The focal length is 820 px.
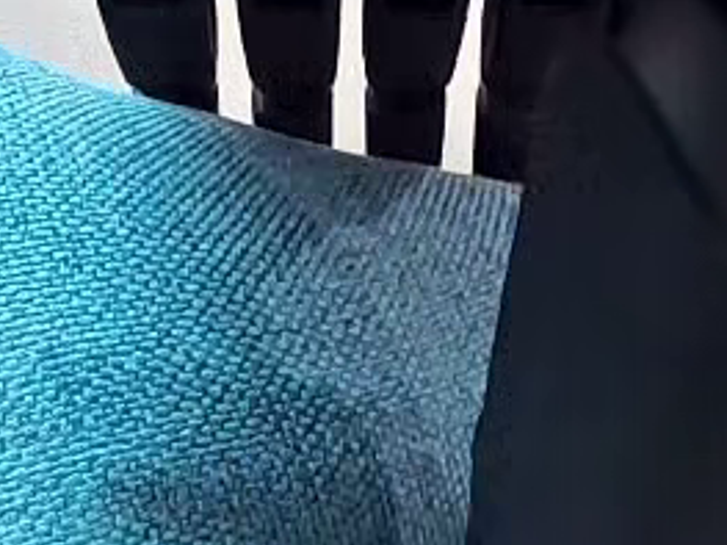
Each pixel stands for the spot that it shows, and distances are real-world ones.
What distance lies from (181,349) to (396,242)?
3.0 centimetres

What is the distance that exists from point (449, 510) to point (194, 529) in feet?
0.098

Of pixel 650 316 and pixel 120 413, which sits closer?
pixel 650 316

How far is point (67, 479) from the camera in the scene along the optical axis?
97mm

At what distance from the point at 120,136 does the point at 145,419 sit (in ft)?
0.115

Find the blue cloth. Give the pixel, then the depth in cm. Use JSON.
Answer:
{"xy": [4, 424], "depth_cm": 9.8}

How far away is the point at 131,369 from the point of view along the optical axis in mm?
99

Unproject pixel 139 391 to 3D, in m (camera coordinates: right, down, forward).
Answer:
(-0.026, 0.014, 0.099)

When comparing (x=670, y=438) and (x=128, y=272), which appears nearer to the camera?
(x=670, y=438)

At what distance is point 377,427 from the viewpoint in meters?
0.102

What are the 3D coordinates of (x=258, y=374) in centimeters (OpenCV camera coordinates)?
(-1.3, 1.2, 9.9)

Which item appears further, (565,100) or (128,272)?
(128,272)

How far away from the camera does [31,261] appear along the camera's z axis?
102 mm

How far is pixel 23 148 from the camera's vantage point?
104mm

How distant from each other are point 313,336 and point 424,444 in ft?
0.062

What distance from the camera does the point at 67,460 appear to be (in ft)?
0.319

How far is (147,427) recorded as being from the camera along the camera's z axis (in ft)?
0.321

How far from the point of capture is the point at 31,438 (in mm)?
98
